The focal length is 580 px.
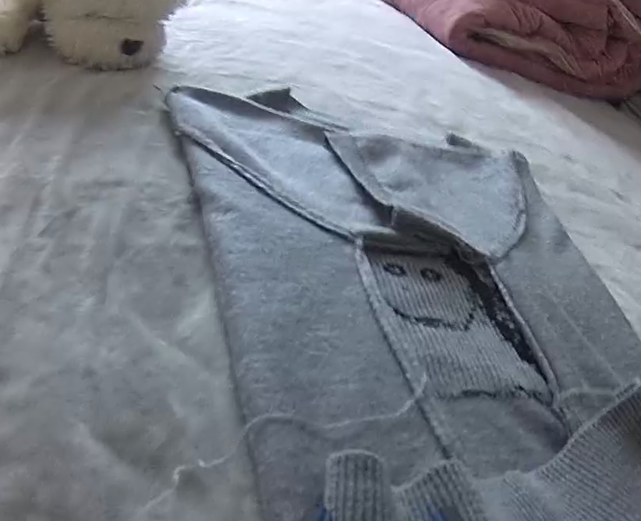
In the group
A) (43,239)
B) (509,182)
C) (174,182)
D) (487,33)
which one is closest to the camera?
(43,239)

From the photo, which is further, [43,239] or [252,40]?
[252,40]

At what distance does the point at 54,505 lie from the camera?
0.17 m

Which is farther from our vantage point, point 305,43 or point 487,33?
point 487,33

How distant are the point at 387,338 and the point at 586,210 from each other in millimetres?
374

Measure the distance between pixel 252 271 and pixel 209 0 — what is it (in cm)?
73.2

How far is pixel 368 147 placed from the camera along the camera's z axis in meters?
0.45

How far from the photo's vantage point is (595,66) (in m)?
1.11

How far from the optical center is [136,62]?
51.6 cm

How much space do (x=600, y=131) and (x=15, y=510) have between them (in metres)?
0.97

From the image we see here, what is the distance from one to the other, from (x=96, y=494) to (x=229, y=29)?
0.66m

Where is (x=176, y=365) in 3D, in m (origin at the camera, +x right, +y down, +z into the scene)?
(-0.060, 0.042, 0.234)

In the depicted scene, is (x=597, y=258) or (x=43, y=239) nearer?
(x=43, y=239)

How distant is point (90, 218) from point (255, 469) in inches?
7.03

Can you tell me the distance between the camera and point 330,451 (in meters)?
0.20

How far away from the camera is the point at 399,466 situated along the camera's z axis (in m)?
0.21

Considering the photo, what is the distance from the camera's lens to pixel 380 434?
0.722ft

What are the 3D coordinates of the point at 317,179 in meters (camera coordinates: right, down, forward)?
(-0.002, -0.054, 0.391)

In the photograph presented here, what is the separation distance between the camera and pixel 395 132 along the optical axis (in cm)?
54.4

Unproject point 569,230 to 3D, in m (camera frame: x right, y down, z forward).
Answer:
(0.224, -0.034, 0.499)

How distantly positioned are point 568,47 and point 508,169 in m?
0.76

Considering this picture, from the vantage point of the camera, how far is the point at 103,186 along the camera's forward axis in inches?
13.02

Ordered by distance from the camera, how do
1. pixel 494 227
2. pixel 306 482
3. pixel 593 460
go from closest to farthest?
1. pixel 306 482
2. pixel 593 460
3. pixel 494 227
